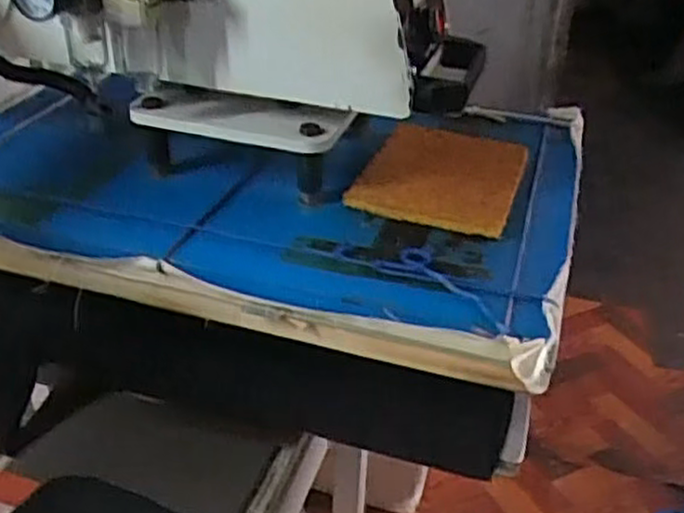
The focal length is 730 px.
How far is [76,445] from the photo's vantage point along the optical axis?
69.5cm

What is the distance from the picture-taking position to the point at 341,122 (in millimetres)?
621

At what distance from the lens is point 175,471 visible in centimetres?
71.1

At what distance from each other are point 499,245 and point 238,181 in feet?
0.81

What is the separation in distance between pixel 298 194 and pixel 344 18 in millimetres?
166

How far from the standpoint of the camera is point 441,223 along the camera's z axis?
2.067 ft

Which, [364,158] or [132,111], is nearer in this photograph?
[132,111]

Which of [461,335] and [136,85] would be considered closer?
[461,335]

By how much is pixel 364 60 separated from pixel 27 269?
33.8 centimetres

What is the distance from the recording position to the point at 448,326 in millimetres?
523

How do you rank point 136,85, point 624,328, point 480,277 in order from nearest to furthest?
point 480,277 → point 136,85 → point 624,328

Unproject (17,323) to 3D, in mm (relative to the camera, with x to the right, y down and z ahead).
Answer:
(-309, 64, 695)

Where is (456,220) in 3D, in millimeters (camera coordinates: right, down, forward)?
(99, -31, 628)

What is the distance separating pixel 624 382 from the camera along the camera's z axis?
2088 mm

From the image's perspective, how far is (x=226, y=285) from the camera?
1.848ft

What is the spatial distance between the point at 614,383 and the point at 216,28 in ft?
5.95

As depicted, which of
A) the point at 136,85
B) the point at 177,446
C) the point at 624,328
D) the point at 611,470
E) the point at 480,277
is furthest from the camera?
the point at 624,328

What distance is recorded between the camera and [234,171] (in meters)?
0.69

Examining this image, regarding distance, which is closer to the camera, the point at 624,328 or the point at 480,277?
the point at 480,277

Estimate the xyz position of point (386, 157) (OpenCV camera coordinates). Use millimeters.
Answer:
(43, -97, 714)

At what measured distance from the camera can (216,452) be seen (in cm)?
71.4

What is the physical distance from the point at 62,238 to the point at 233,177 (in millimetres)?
164

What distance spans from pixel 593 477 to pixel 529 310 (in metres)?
1.42
